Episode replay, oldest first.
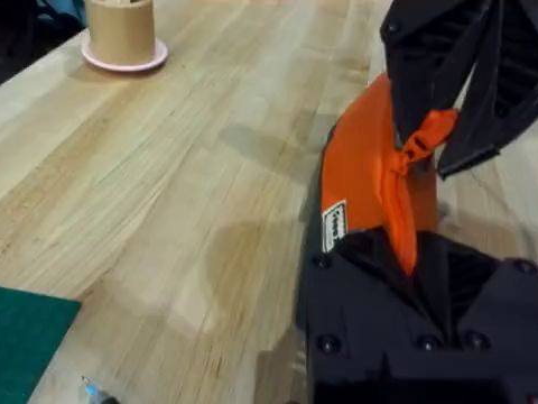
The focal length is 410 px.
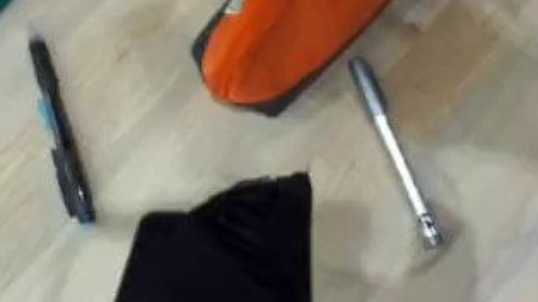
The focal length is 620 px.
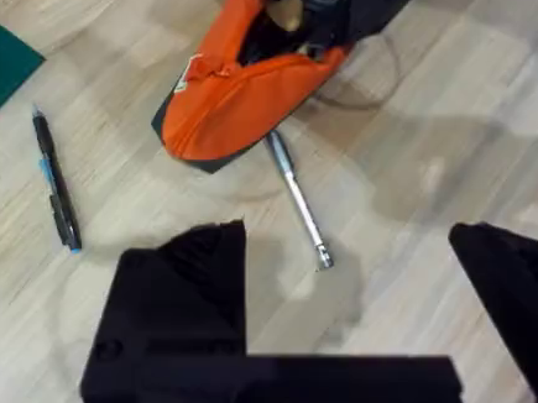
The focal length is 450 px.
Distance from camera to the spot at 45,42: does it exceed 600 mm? no
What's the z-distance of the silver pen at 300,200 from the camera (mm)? 431 mm
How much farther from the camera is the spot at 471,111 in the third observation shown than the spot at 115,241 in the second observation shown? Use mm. 74 mm
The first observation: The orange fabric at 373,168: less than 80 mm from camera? no
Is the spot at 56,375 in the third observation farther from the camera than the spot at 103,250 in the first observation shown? yes
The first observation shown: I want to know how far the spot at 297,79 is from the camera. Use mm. 447 mm
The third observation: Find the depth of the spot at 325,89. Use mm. 463 mm
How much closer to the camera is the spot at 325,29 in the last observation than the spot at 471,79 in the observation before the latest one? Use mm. 60 mm
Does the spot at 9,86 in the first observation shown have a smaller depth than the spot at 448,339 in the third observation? yes
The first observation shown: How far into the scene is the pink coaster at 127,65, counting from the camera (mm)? 400 mm
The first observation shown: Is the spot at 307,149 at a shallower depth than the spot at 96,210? no
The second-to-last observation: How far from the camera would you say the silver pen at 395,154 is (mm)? 424 mm
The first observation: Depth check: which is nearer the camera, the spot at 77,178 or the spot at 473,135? the spot at 473,135
